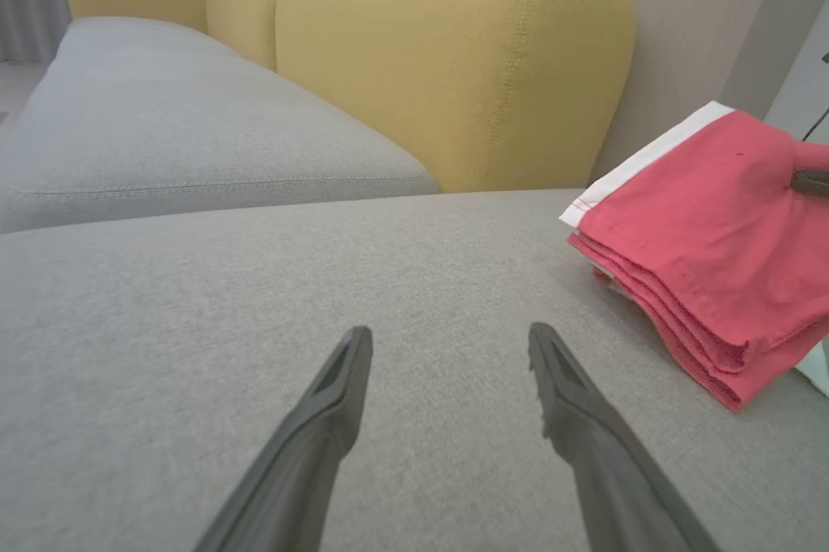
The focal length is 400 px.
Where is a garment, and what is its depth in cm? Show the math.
Pixel: (746, 263)
Endpoints: (664, 134), (824, 335)
Span in pixels = sqrt((824 - 664)^2 + (335 - 134)^2) = 257 px
Actual span: about 15.8 cm
Distance from the camera = focal length * actual span / span in pixels = 400 * 15.8 / 257 = 24.6 cm
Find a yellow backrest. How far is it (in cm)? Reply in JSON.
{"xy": [478, 75], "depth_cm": 60.7}
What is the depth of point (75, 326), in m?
0.180
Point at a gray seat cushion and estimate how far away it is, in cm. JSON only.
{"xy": [164, 129], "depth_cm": 50.2}
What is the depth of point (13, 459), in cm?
12.6
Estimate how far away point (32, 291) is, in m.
0.196
